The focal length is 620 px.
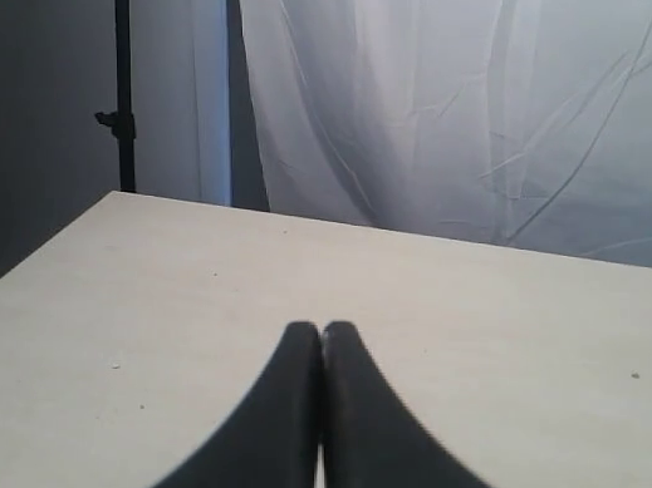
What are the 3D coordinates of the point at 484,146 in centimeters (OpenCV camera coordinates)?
(22.1, -13.7, 86.0)

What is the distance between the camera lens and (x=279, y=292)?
0.65 meters

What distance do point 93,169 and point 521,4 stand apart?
2.682 ft

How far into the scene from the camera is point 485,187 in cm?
89.0

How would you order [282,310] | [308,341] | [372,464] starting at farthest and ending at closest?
[282,310] > [308,341] > [372,464]

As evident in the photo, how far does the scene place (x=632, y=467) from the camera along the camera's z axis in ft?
1.58

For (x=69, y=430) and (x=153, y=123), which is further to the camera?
(x=153, y=123)

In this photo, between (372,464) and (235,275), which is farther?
(235,275)

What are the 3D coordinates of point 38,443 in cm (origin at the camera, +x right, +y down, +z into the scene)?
(-21.0, 14.5, 46.4)

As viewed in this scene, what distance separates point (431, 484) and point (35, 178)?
132.5 cm

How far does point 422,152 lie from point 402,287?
0.29 meters

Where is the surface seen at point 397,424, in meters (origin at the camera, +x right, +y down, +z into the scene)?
(0.009, 0.023, 0.083)

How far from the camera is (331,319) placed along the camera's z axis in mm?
613

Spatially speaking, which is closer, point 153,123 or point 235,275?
point 235,275

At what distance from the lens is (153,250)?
27.71 inches

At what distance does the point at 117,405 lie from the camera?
1.640 feet

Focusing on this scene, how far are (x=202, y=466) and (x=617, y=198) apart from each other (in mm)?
885

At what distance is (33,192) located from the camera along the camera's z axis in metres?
1.26

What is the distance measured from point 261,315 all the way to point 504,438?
244mm

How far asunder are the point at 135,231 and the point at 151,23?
0.49 m

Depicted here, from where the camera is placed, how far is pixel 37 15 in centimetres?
104.4

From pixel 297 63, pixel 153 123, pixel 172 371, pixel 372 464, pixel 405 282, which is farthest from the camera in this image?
pixel 153 123

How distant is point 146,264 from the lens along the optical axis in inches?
26.76
